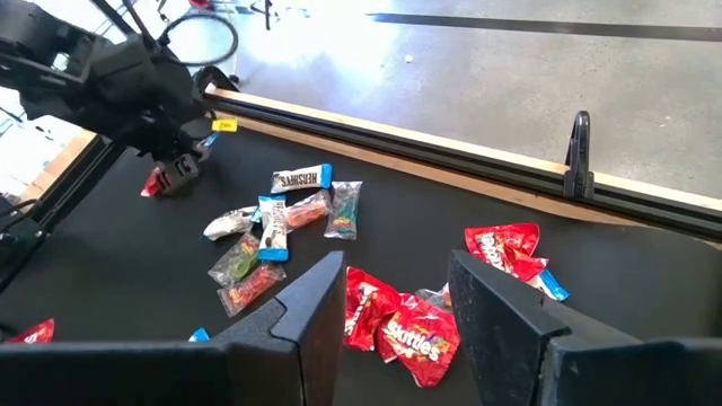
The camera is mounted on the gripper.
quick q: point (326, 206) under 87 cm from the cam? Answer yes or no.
yes
